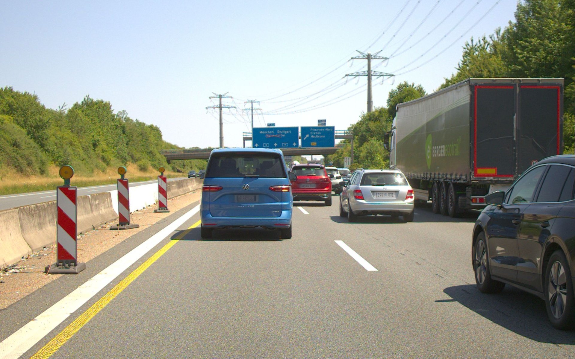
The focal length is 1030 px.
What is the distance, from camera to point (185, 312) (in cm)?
1048

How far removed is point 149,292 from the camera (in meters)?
12.2

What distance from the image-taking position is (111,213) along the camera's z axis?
26825 millimetres

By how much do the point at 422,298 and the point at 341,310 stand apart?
1442 millimetres

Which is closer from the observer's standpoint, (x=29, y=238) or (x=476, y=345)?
(x=476, y=345)

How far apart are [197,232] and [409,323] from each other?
13172mm

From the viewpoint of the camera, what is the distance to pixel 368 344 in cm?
867

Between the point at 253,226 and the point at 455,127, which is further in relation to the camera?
the point at 455,127

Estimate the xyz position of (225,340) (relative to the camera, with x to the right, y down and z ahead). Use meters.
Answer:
(-0.52, 1.41, 8.83)

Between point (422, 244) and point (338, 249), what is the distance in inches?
82.2

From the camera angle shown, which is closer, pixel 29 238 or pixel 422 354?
pixel 422 354

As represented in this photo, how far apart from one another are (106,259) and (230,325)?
6982 mm

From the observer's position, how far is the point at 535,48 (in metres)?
73.2

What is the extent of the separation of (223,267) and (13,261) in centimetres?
310

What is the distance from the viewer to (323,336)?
9160 mm

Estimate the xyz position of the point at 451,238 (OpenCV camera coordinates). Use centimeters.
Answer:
(340, 128, 2108)

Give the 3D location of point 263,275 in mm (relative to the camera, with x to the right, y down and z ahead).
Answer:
(-311, 1361, 14109)

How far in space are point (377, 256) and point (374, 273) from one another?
2587mm

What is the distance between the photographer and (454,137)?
31274 mm

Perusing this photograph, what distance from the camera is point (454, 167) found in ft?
103

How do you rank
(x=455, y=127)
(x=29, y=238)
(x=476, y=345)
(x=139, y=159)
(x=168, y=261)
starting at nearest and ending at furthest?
(x=476, y=345), (x=168, y=261), (x=29, y=238), (x=139, y=159), (x=455, y=127)

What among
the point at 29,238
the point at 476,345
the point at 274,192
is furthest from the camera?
the point at 274,192

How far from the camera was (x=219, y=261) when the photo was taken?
15.8 metres
